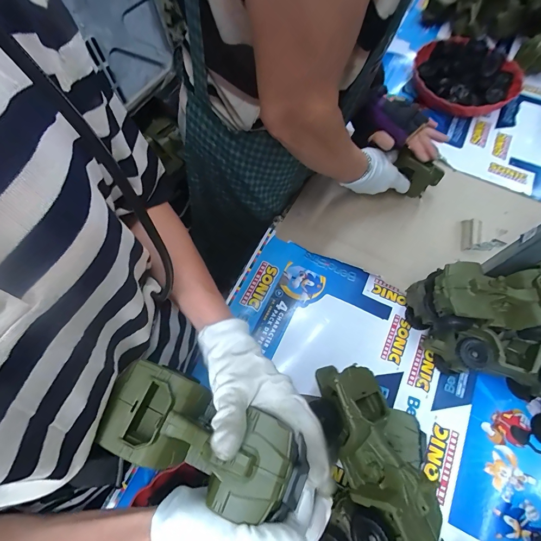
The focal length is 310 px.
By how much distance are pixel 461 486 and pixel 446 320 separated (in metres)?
0.234

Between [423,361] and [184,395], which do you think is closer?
[184,395]

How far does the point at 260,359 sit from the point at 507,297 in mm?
334

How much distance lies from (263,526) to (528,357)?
1.392ft

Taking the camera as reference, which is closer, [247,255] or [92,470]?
[92,470]

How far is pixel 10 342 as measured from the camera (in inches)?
6.65

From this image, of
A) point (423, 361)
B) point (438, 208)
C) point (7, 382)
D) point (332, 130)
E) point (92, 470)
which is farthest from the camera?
point (438, 208)

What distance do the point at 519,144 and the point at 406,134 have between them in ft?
1.274

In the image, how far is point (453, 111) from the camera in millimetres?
692

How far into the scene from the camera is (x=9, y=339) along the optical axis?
16.8 centimetres

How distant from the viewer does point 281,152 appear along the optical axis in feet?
1.509

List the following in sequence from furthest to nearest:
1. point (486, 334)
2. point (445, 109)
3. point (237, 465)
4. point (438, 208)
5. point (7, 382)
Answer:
point (445, 109) → point (438, 208) → point (486, 334) → point (237, 465) → point (7, 382)

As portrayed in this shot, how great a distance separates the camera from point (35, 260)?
0.167 meters

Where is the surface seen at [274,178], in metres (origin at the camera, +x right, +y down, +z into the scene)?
(0.006, -0.151, 0.509)

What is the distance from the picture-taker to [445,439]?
1.477ft

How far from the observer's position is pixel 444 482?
43.0 cm

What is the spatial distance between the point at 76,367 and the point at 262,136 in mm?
359

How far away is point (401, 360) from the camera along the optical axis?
49.3 centimetres

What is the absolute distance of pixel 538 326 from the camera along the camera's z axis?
389mm

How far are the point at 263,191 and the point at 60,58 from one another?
0.347m

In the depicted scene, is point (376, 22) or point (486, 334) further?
point (486, 334)

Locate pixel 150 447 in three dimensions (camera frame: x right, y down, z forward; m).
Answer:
(-0.105, 0.154, 0.271)

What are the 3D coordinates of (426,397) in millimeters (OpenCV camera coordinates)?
(236, 192, 470)
